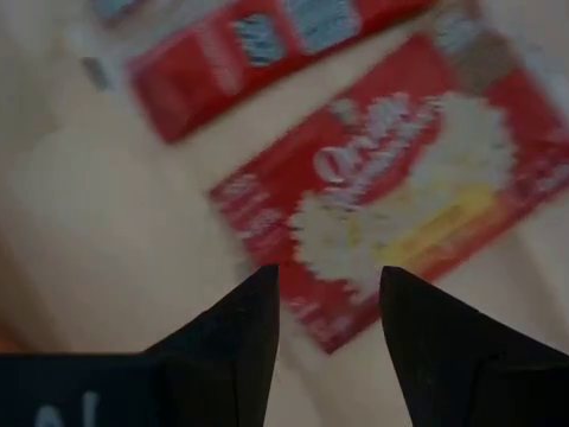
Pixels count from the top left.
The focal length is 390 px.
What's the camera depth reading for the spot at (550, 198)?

Around 17.6 cm.

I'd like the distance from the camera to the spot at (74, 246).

Around 21.5 cm.

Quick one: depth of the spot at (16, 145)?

Around 21.2 cm.

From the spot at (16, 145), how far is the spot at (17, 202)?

Around 3.1 cm.

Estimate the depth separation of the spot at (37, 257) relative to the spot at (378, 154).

Around 3.5 cm.

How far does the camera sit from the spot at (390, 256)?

Around 18.4 cm.

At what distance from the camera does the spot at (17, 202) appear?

Around 21.5 cm.

